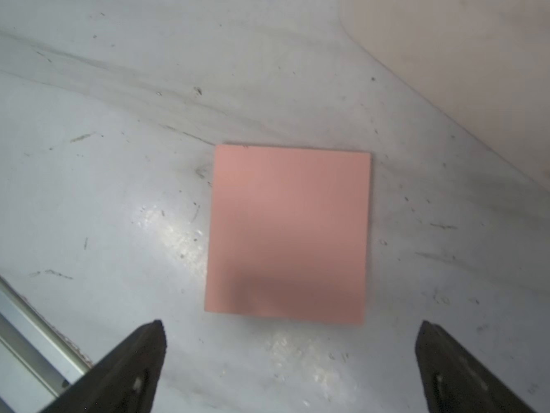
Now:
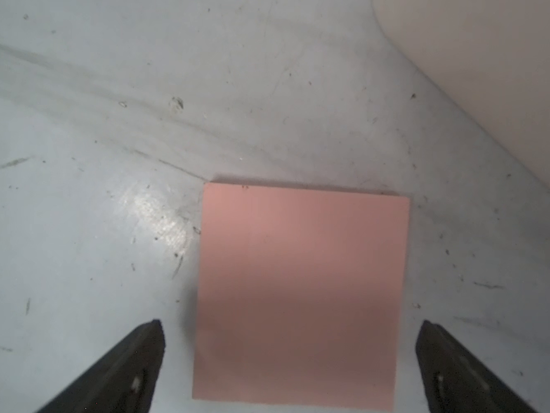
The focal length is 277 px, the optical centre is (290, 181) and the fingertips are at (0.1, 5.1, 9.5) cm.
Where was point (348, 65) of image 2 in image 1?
[322, 59]
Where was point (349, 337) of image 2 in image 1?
[328, 266]
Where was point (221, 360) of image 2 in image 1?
[227, 281]
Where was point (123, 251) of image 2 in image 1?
[155, 201]
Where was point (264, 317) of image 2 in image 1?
[260, 249]
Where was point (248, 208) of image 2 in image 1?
[248, 163]
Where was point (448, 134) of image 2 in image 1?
[402, 107]
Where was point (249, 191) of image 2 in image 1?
[249, 150]
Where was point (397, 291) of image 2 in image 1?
[364, 230]
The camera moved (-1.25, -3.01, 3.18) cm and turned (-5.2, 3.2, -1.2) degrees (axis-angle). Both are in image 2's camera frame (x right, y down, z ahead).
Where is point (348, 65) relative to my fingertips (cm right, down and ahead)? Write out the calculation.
In image 1: (322, 59)
Lens distortion: small
Without the rotation = (322, 59) rotated by (5.2, -3.2, 1.2) degrees = (310, 29)
Disparity in x = 310 - 348 = -38 px
Pixels from centre = 310 - 290 = 20 px
Depth = (focal length · move right - pixels from centre · move ahead) / disparity = (277 · (-1.25) - 20 · 3.18) / (-38) = (-346.25 - 63.6) / (-38) = -409.85 / (-38) = 10.8 cm
Right of the camera ≈ 2.3 cm
Down from the camera ≈ -4.2 cm
From the fingertips = (right, down, depth) - fingertips = (2.3, -4.2, 10.8) - (0.1, 5.1, 9.5) = (2.2, -9.3, 1.3) cm
If I closed now, would that point be between the fingertips? no
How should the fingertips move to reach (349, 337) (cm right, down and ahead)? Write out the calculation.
In image 1: (328, 266)
Lens distortion: small
Without the rotation = (328, 266) rotated by (5.2, -3.2, 1.2) degrees = (310, 239)
Disparity in y = 239 - 337 = -98 px
Pixels from centre = 239 - 181 = 58 px
Depth = (focal length · move down - pixels from centre · move ahead) / disparity = (277 · (-3.01) - 58 · 3.18) / (-98) = (-833.77 - 184.44) / (-98) = -1018.21 / (-98) = 10.4 cm
Right of the camera ≈ 2.2 cm
Down from the camera ≈ 5.5 cm
From the fingertips = (right, down, depth) - fingertips = (2.2, 5.5, 10.4) - (0.1, 5.1, 9.5) = (2.1, 0.4, 0.9) cm
If I closed now, would that point be between the fingertips? maybe
